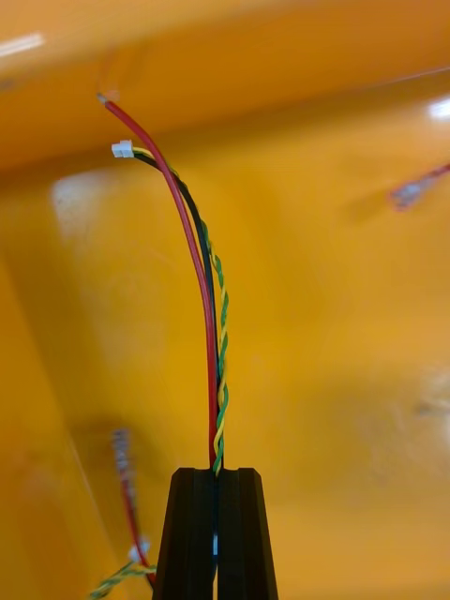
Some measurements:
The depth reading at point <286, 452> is 16 cm.
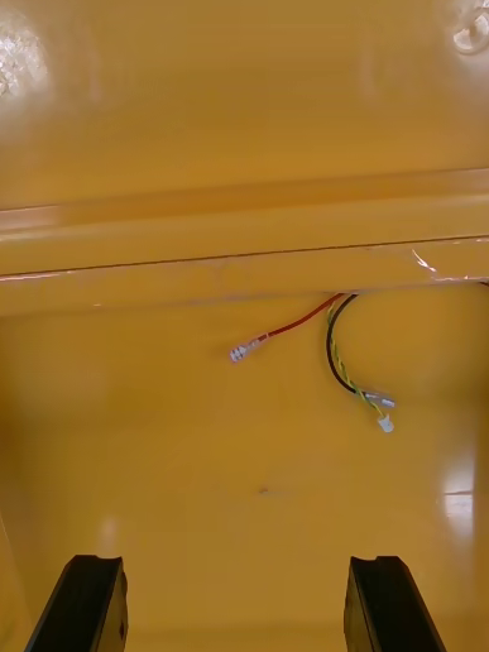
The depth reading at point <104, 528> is 29 cm.
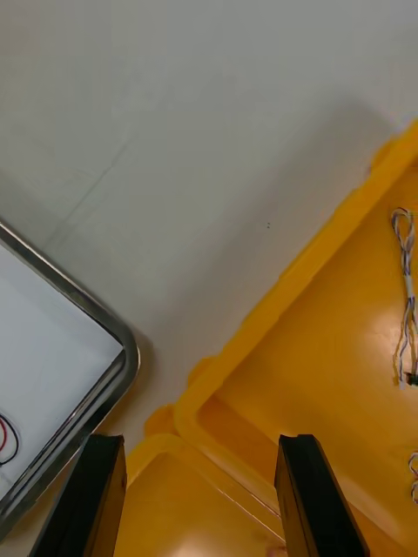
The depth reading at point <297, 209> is 30 cm.
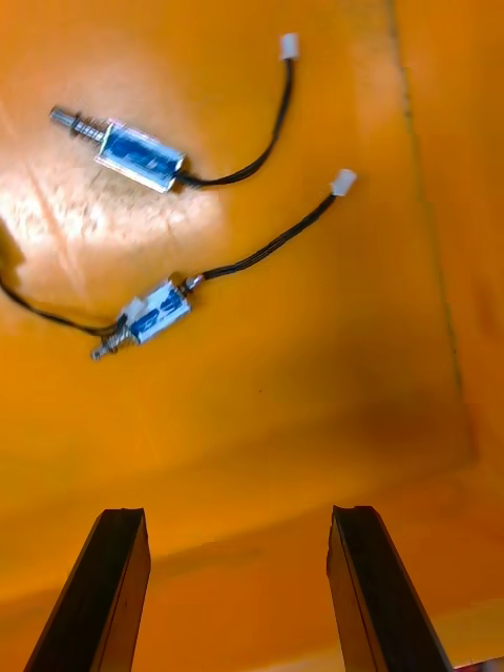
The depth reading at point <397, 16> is 15 cm.
